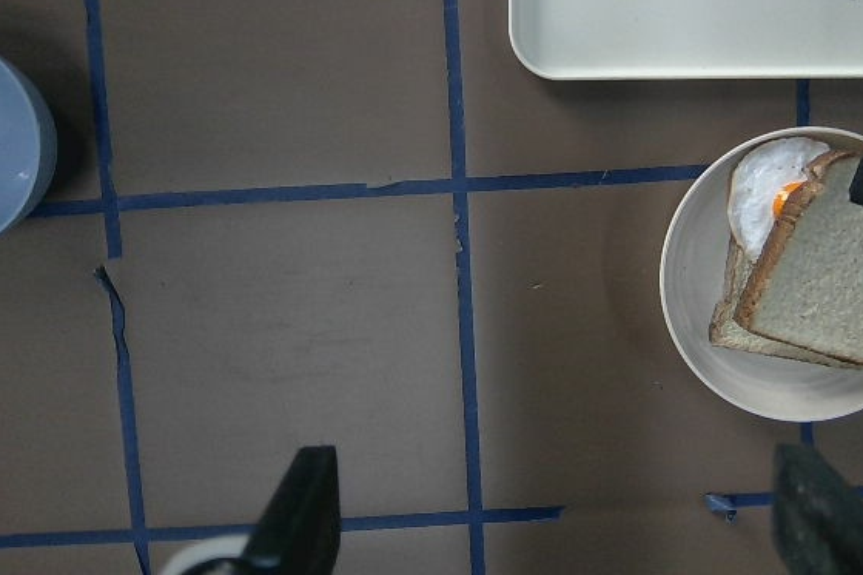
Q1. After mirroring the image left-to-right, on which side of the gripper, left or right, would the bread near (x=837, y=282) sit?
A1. Left.

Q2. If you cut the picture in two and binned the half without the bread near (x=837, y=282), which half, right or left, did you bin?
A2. Left.

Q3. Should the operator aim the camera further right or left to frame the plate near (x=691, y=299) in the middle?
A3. Right.

